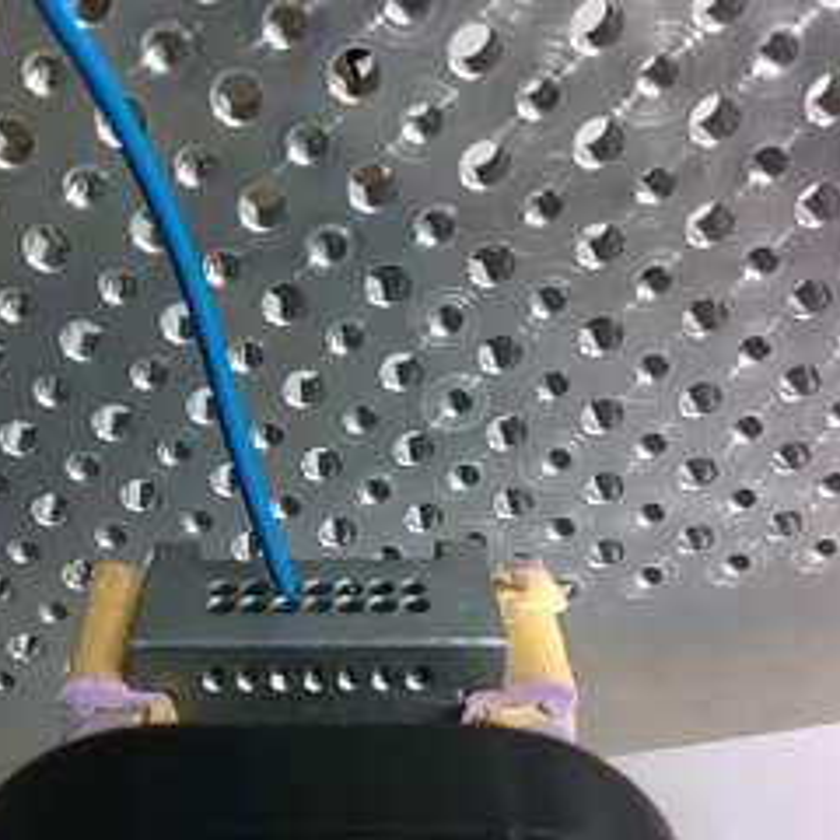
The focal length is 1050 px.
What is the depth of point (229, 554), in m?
0.238
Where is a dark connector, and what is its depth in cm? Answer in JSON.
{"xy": [316, 649], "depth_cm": 10.9}
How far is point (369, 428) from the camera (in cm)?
21.9
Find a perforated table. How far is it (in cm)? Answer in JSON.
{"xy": [698, 351], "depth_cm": 21.1}
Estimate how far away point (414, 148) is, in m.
0.183
